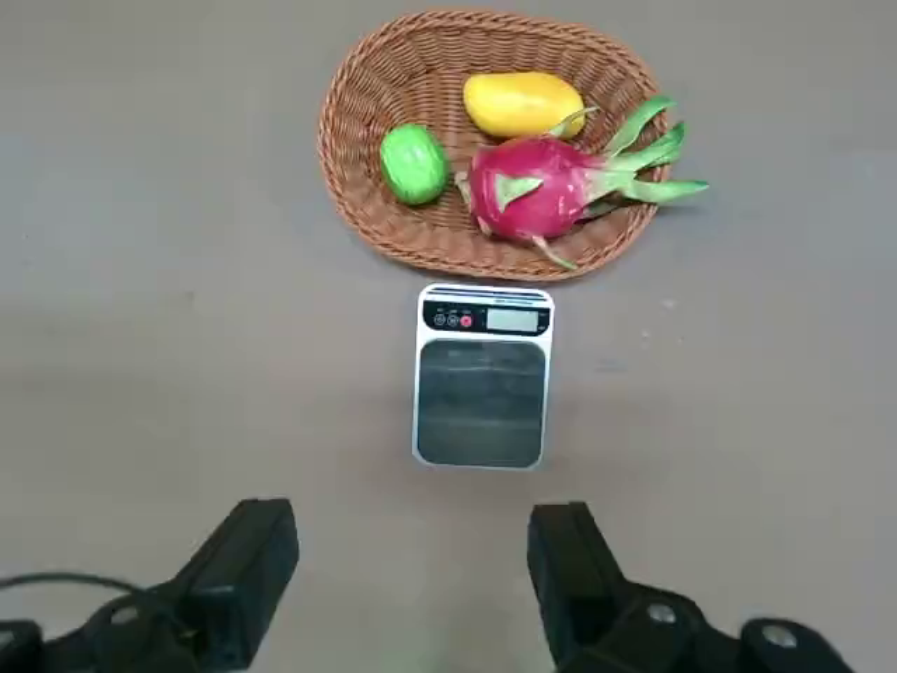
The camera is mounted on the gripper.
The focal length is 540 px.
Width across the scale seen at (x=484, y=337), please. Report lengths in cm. 14.5 centimetres
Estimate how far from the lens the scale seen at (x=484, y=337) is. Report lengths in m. 0.594 metres
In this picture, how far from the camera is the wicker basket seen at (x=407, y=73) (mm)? 559 millimetres
